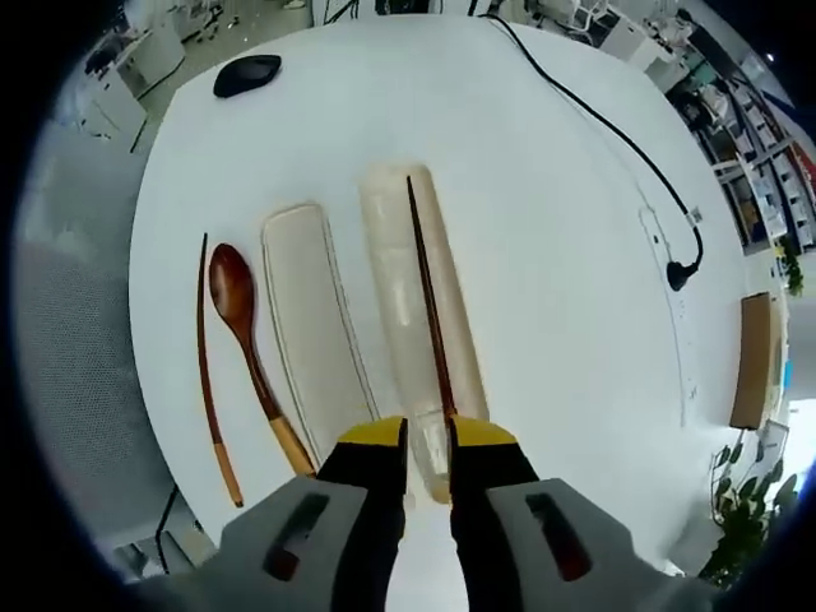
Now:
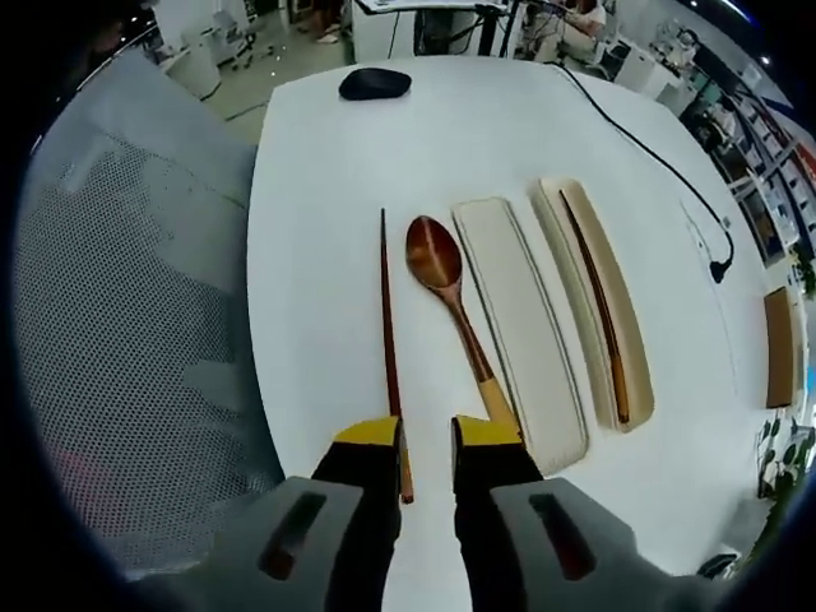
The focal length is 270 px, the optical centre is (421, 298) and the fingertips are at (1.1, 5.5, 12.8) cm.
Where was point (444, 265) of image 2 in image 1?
[236, 296]
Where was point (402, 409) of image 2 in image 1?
[222, 438]
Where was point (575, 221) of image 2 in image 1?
[416, 211]
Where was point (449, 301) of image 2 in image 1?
[240, 333]
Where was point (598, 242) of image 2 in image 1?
[438, 232]
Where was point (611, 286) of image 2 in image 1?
[447, 285]
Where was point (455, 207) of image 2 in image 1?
[265, 222]
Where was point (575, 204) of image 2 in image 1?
[422, 191]
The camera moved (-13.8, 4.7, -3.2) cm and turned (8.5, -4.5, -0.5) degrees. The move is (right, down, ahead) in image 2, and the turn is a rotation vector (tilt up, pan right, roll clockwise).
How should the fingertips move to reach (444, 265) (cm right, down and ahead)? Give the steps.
Match in image 1: (236, 296)
Lens distortion: too large to triangulate
Estimated depth ~ 19.8 cm
Right of the camera = (x - centre x) * depth / focal length = (444 - 421) * 19.8 / 270 = 1.7 cm
Down from the camera = (y - centre y) * depth / focal length = (265 - 298) * 19.8 / 270 = -2.4 cm
From the fingertips = (right, down, depth) - fingertips = (1.7, -2.4, 19.8) - (1.1, 5.5, 12.8) = (0.6, -7.9, 7.0) cm
Would closing now pinch that exact spot? no
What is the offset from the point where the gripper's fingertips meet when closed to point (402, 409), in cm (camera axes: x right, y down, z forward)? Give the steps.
Match in image 1: (222, 438)
Lens distortion: too large to triangulate
Estimated depth ~ 17.9 cm
Right of the camera ~ -1.3 cm
Down from the camera ~ 7.9 cm
From the fingertips = (right, down, depth) - fingertips = (-1.3, 7.9, 17.9) - (1.1, 5.5, 12.8) = (-2.4, 2.4, 5.1) cm
Would closing now pinch that exact spot? no
